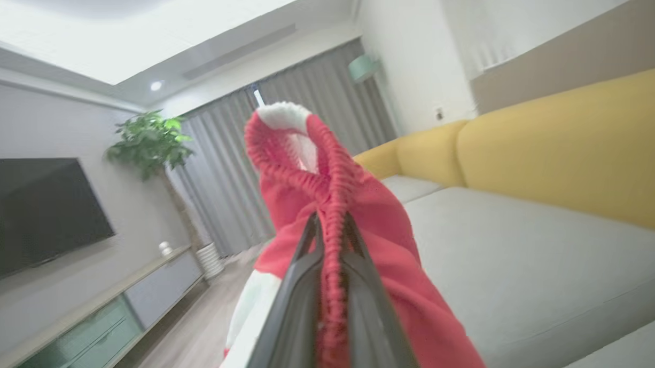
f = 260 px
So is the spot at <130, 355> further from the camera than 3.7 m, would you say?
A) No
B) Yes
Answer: A
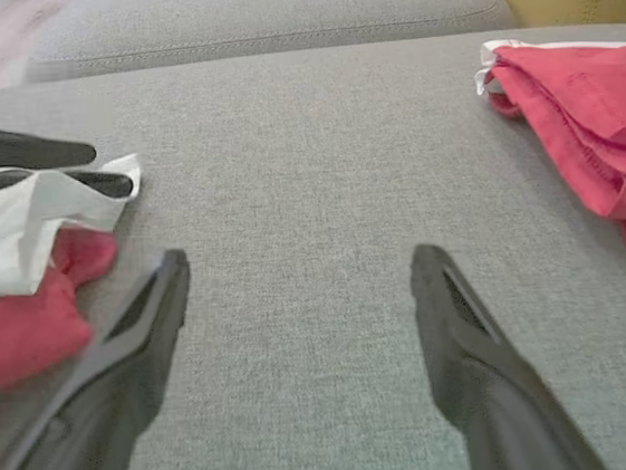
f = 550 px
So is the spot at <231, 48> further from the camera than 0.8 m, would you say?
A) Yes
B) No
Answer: B
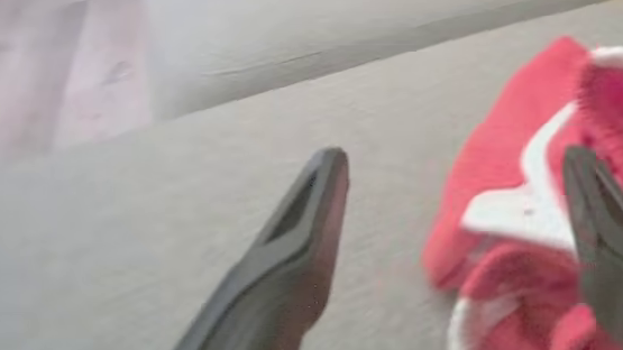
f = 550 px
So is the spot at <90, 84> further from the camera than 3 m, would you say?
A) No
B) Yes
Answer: A
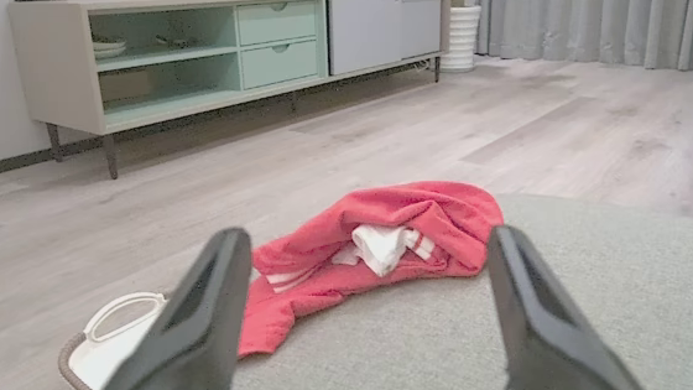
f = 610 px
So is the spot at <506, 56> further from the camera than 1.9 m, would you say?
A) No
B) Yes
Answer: B
